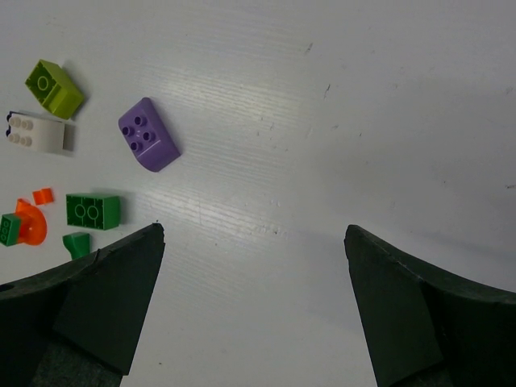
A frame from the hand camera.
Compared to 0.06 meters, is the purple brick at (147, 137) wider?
no
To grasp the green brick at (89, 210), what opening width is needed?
about 0.033 meters
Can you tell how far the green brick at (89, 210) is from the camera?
about 0.305 meters
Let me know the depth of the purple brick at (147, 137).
about 0.279 meters
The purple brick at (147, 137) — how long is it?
about 0.059 meters
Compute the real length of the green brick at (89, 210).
about 0.052 meters
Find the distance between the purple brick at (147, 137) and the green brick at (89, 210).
about 0.097 meters
